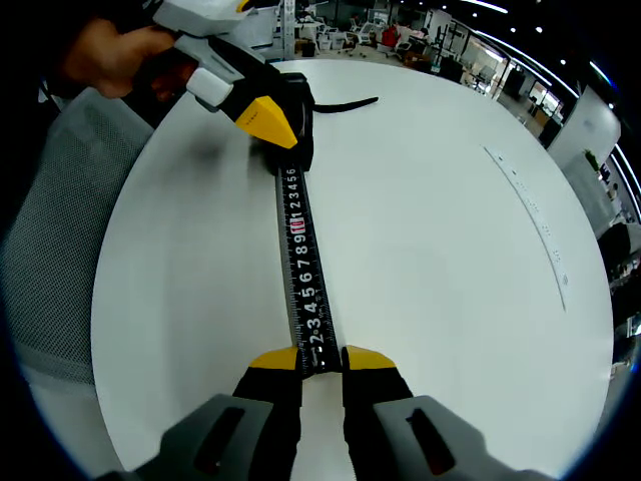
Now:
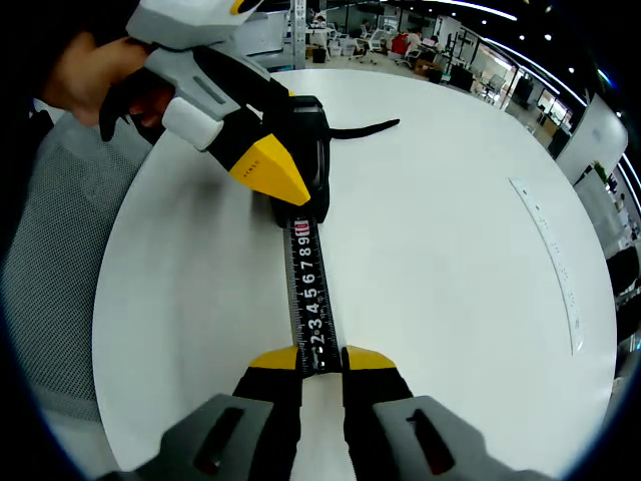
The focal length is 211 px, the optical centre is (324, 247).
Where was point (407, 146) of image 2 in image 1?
[386, 120]
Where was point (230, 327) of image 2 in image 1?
[223, 258]
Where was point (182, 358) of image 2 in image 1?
[176, 292]
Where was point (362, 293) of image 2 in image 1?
[340, 227]
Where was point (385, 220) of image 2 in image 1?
[362, 173]
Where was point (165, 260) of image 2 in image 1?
[168, 212]
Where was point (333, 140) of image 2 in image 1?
[316, 113]
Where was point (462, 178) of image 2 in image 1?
[438, 146]
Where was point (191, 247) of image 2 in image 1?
[193, 199]
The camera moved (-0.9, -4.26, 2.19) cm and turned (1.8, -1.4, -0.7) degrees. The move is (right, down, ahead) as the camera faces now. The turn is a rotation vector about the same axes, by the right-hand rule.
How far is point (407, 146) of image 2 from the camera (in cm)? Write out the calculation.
In image 1: (386, 120)
Lens distortion: too large to triangulate
Estimated depth ~ 23.2 cm
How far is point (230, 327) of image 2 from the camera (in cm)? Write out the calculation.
In image 1: (223, 258)
Lens distortion: too large to triangulate
Estimated depth ~ 12.8 cm
